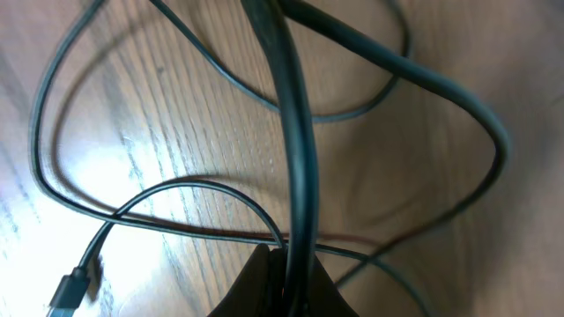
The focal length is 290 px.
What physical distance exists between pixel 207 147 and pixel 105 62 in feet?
0.260

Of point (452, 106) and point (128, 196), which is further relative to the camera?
point (452, 106)

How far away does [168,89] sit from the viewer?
178 mm

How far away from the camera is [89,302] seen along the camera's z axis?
0.182 metres

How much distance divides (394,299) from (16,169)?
0.866 ft

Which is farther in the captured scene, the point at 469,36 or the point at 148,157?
the point at 469,36

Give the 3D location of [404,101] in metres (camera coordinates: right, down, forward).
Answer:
(0.083, -0.040, 0.198)

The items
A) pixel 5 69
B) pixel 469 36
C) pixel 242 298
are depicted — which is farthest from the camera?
pixel 469 36

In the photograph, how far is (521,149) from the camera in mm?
213

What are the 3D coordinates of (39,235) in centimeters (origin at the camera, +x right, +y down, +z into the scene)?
(-15.2, 4.7, 17.5)

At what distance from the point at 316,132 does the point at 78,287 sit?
0.176 metres

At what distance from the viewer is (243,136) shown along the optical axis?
18.6 cm

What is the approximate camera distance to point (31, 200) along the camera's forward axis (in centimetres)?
17.3

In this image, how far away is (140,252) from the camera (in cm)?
18.4

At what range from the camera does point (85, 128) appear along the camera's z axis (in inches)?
6.84

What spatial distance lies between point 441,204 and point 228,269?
15.9 centimetres

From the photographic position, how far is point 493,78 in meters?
0.205
